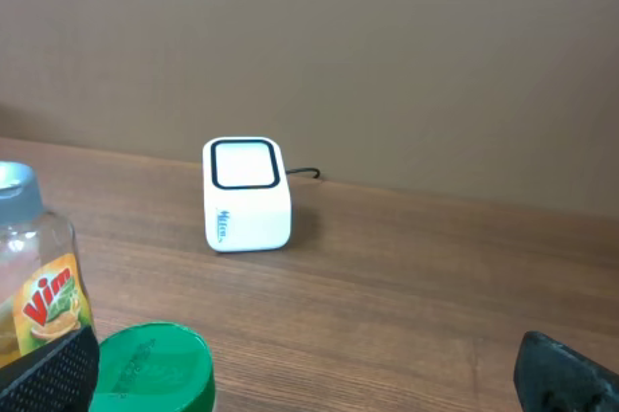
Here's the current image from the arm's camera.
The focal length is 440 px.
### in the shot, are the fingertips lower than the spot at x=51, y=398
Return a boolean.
False.

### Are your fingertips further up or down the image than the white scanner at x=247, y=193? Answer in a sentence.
The fingertips are further down in the image.

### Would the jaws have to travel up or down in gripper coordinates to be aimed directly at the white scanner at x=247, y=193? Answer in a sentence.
In the tool frame, the vertical direction toward the white scanner at x=247, y=193 is down.

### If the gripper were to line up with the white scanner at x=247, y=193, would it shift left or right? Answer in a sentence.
With the gripper as reference, the white scanner at x=247, y=193 sits to the left.

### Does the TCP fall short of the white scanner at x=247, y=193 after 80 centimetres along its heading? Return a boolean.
False

